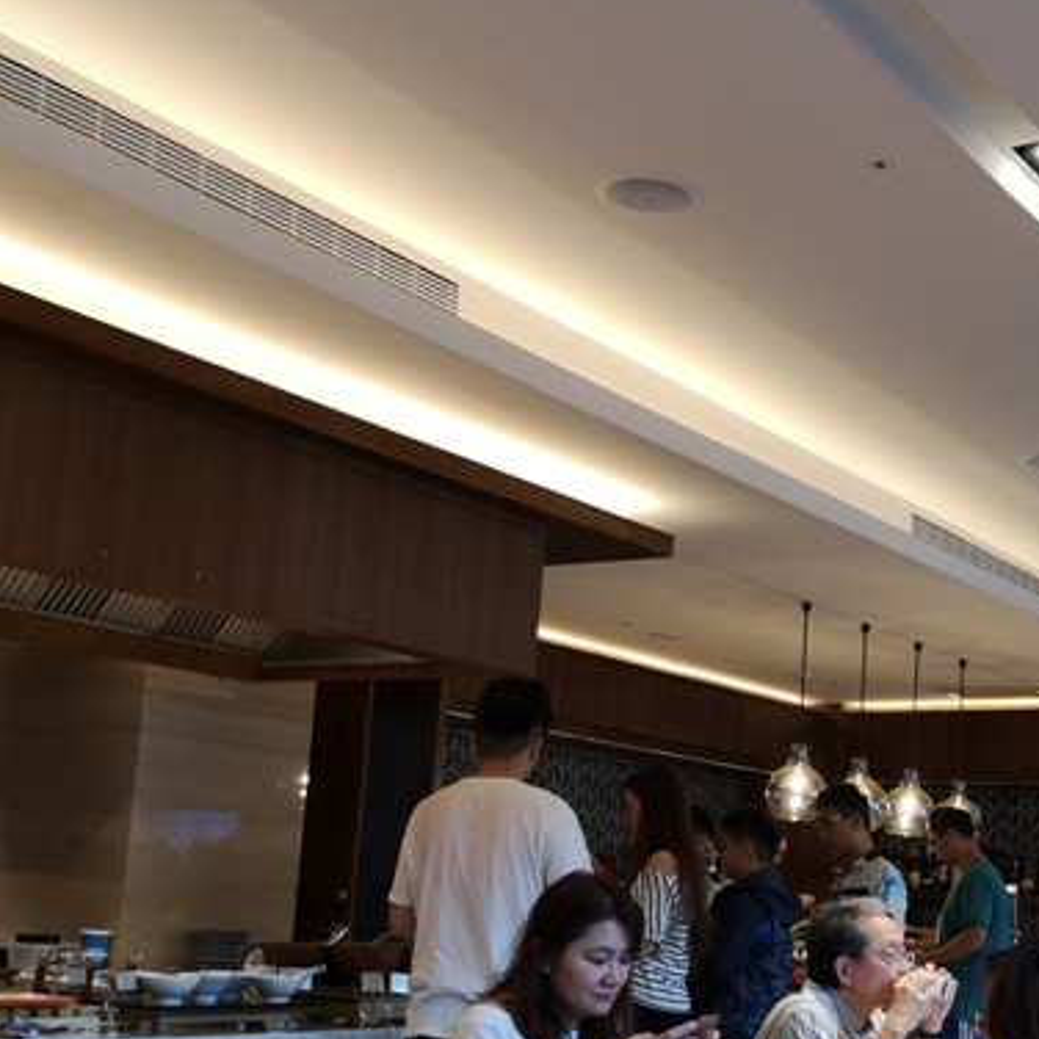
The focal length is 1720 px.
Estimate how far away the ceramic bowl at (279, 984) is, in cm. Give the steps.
Edge pixels: (241, 973), (318, 973)
Real span ≈ 20.7 cm
Span in pixels = 318 - 241 = 77 px
Distance from the camera = focal length * real span / span in pixels = 1720 * 20.7 / 77 = 462.4 cm
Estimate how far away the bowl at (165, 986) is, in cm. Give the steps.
Edge pixels: (136, 979), (201, 980)
Real span ≈ 16.0 cm
Span in pixels = sqrt((201 - 136)^2 + (980 - 979)^2) = 65 px
Distance from the camera = focal length * real span / span in pixels = 1720 * 16.0 / 65 = 423.4 cm
